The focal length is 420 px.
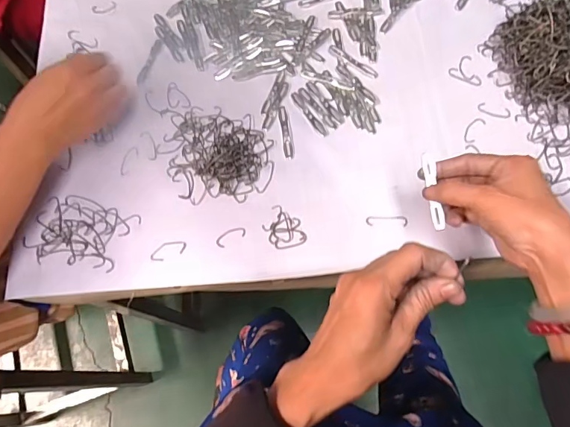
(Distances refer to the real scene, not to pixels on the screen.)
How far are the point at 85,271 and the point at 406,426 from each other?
41.2cm

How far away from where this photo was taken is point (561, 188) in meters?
0.46

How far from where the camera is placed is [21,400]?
3.309 feet

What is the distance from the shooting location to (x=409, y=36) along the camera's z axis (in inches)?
20.99

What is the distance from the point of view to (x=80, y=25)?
55.9cm

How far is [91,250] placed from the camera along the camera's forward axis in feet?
1.47

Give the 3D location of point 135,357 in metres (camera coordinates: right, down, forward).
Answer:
(-0.392, 0.378, 1.089)

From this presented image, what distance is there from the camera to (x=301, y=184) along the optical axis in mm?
469

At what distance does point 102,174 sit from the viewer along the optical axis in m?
0.48

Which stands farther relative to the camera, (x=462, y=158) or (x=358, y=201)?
(x=358, y=201)

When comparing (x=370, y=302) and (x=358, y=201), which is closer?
(x=370, y=302)

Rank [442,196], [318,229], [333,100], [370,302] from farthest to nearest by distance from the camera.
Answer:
[333,100] → [318,229] → [442,196] → [370,302]

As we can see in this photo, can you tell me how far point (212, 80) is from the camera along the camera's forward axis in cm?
51.7

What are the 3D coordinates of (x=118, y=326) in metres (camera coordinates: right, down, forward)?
(-0.422, 0.287, 1.050)

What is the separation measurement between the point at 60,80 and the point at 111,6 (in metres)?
0.23

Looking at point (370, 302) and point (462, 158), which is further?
point (462, 158)

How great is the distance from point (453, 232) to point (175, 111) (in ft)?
1.14

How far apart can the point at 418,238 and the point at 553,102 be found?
23.7cm

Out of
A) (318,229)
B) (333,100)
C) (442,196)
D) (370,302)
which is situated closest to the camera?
(370,302)

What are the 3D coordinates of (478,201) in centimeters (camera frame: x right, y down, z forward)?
(15.1, -0.9, 32.7)

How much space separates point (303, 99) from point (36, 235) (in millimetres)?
339

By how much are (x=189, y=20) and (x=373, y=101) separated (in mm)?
269

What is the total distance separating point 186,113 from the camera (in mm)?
503
